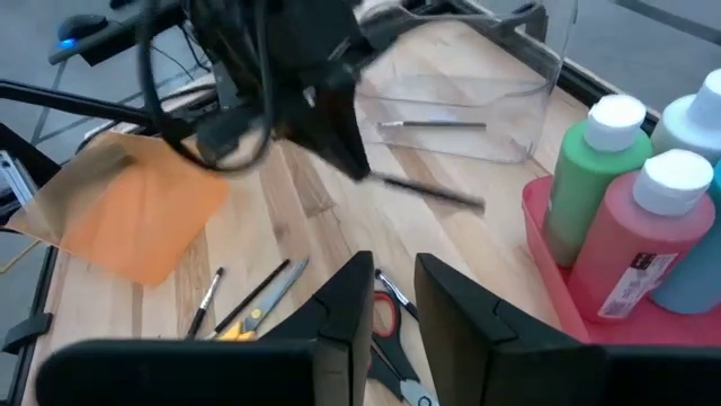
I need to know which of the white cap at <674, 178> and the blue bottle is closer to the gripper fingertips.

the white cap

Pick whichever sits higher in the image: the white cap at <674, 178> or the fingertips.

the white cap at <674, 178>

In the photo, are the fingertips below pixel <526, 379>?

no

